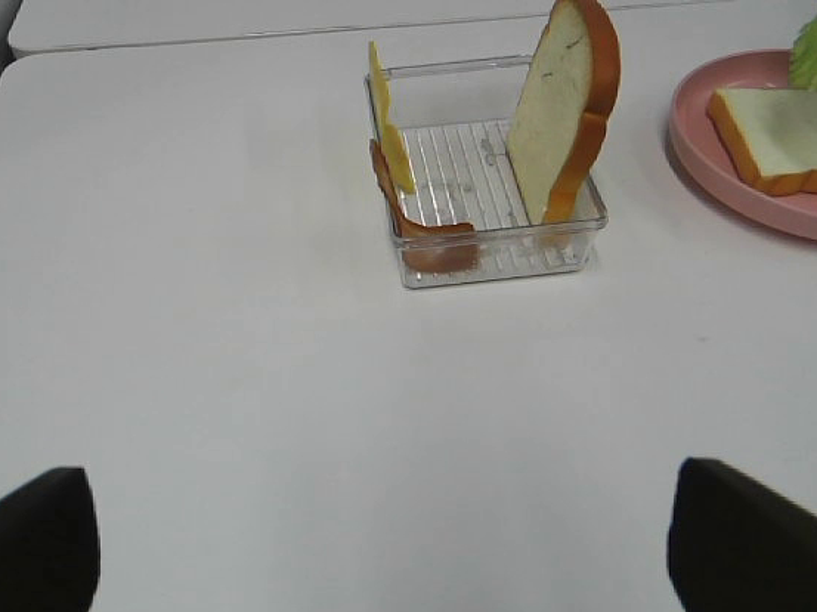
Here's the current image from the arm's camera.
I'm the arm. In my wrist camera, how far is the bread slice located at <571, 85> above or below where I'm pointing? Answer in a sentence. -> In the gripper's frame, the bread slice located at <571, 85> sits relative to its pointing line, up or down, at 49 mm up.
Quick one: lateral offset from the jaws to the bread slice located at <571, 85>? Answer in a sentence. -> The lateral offset of the bread slice located at <571, 85> from the gripper fingertips is 119 mm to the right.
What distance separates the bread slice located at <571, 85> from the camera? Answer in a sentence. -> Measured from the camera, the bread slice located at <571, 85> is 445 mm away.
